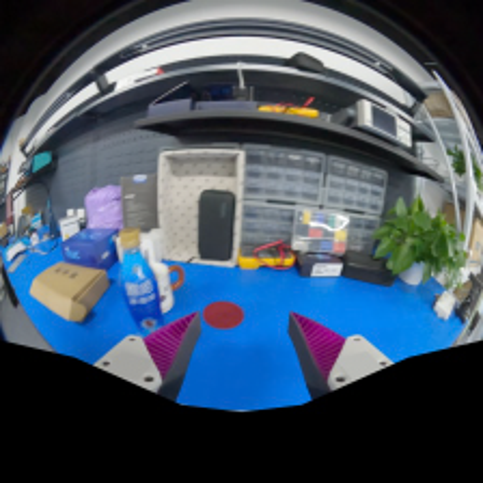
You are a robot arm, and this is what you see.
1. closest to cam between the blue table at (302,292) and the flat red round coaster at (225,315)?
The flat red round coaster.
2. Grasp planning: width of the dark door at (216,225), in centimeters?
Roughly 9.6 centimeters.
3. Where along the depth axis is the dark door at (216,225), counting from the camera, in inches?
Roughly 21.4 inches.
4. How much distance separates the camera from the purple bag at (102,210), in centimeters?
Roughly 55.6 centimeters.
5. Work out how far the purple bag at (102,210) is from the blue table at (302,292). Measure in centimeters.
Roughly 74.1 centimeters.
